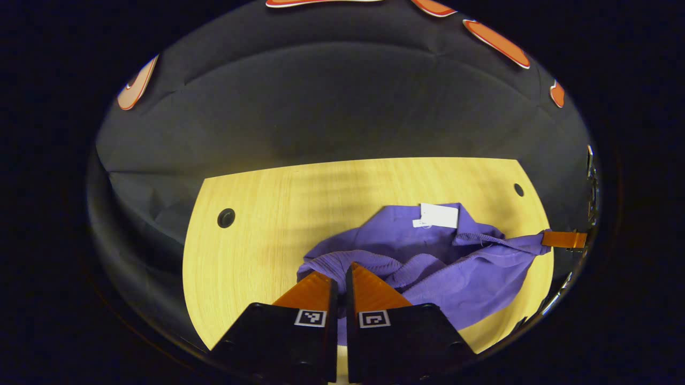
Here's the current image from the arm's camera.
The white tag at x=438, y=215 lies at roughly 32.9 cm from the camera.
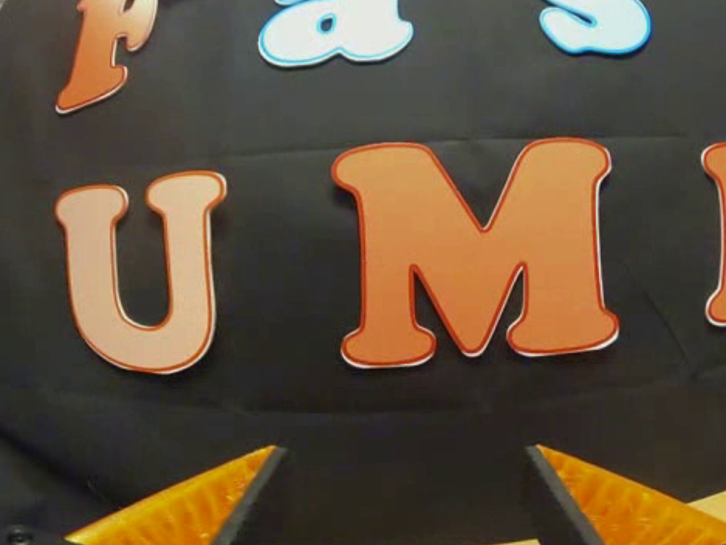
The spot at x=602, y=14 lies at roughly 63.0 cm from the camera.
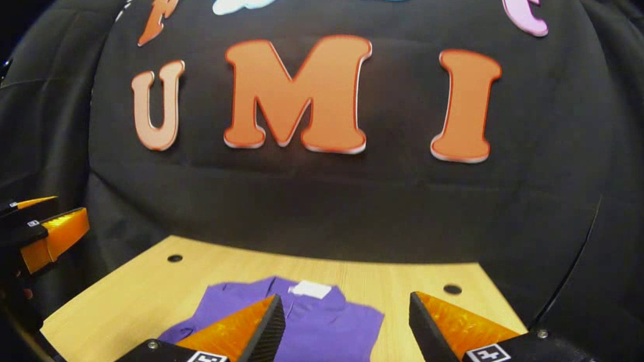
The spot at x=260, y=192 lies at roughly 66.6 cm from the camera.
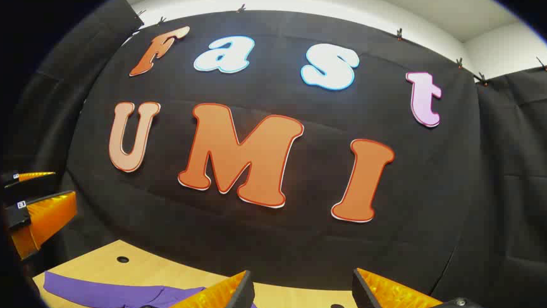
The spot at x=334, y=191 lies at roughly 59.8 cm from the camera.
